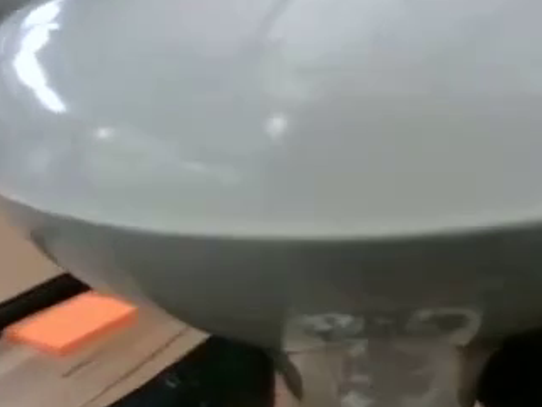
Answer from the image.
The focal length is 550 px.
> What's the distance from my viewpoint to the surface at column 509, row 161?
Roughly 5.1 cm.
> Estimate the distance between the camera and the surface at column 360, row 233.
Roughly 5.2 cm.
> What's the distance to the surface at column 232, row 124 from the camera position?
Roughly 5.5 cm.
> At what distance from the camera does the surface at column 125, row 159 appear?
Roughly 5.8 cm.
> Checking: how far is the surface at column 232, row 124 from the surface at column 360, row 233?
Roughly 1.7 cm.
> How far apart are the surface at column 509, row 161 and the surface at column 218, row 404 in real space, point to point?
Roughly 4.1 cm.
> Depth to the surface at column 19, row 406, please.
Roughly 35.7 cm.
